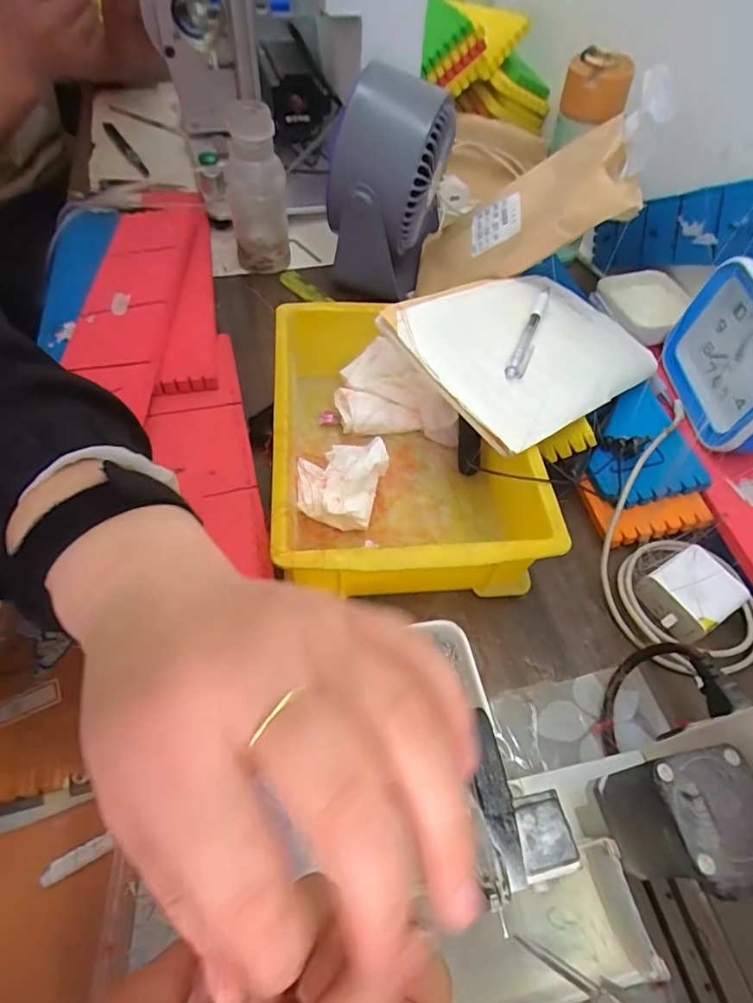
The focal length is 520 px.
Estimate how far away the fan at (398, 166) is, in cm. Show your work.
Endpoints: (403, 71), (360, 297)
True size ≈ 22.8 cm
Size in pixels = √((403 - 360)² + (297 - 71)²) = 230 px
Depth = focal length × true size / size in pixels = 520 × 22.8 / 230 = 51.5 cm
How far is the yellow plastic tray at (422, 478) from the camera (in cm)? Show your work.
Endpoints: (271, 534), (570, 534)
True size ≈ 22.8 cm
Size in pixels = 570 - 271 = 299 px
Depth = focal length × true size / size in pixels = 520 × 22.8 / 299 = 39.7 cm
